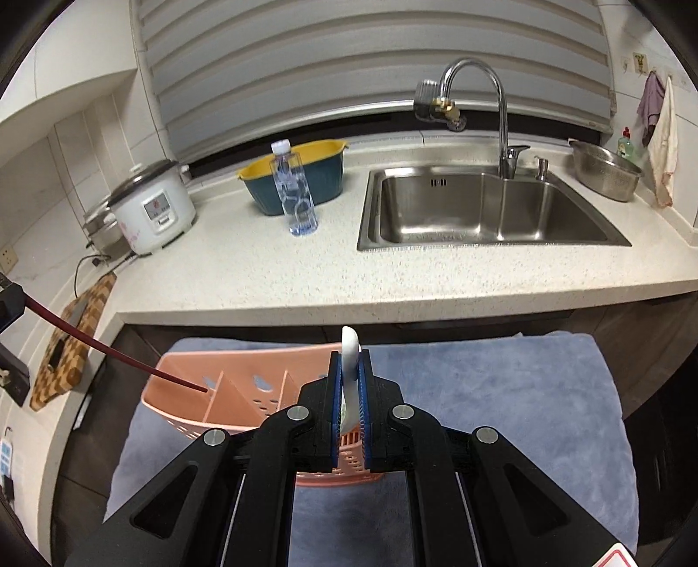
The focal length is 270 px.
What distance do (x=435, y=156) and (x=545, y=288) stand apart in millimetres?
572

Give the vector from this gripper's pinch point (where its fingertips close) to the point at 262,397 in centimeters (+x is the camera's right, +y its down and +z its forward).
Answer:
(-8.1, 5.8, 9.3)

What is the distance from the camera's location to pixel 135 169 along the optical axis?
51.8 centimetres

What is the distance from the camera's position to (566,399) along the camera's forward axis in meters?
0.219

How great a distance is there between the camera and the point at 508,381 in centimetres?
26.3

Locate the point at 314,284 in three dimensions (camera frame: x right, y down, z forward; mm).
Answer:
(-52, -12, 380)

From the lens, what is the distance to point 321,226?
0.508 m

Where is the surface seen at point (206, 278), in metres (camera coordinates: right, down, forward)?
(-0.272, -0.028, 0.457)

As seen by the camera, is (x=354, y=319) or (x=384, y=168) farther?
(x=384, y=168)

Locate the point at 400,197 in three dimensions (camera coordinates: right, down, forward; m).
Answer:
(0.140, -0.271, 0.727)

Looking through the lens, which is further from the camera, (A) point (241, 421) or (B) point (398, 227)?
(B) point (398, 227)

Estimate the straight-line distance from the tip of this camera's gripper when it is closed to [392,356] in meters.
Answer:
0.213

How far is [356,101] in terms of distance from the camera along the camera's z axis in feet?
2.164

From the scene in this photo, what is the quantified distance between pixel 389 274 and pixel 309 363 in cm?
20.7

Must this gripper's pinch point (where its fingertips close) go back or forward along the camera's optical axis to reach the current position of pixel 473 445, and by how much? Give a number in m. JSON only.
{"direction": "back", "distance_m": 0.067}

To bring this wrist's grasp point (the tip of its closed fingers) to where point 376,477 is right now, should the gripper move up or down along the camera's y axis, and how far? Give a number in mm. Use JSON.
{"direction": "down", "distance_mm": 142}

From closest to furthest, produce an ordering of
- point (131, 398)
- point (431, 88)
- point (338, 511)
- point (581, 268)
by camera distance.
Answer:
point (338, 511) → point (581, 268) → point (431, 88) → point (131, 398)

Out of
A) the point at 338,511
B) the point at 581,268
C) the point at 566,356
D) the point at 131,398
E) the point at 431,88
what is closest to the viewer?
the point at 338,511

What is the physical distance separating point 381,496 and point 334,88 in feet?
2.992

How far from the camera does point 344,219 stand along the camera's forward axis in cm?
51.1

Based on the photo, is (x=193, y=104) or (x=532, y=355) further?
(x=193, y=104)

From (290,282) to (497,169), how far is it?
2.199ft

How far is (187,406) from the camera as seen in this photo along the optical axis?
20.6 centimetres

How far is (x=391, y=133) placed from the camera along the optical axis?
74.9cm

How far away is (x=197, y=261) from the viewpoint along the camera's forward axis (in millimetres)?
513

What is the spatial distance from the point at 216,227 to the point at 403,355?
57.7 cm

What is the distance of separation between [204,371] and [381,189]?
0.569m
